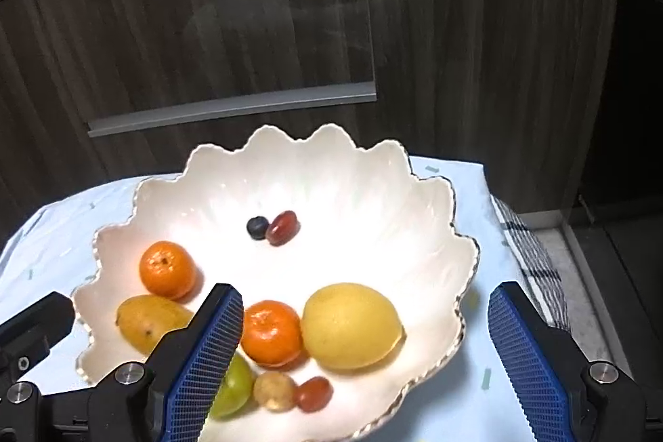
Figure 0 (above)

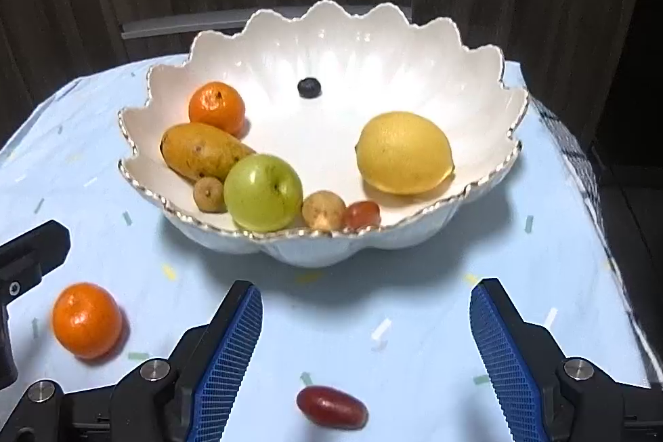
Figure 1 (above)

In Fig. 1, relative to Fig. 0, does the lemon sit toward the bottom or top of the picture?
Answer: Top
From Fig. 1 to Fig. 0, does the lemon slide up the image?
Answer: No
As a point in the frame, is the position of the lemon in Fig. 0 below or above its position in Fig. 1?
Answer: Below
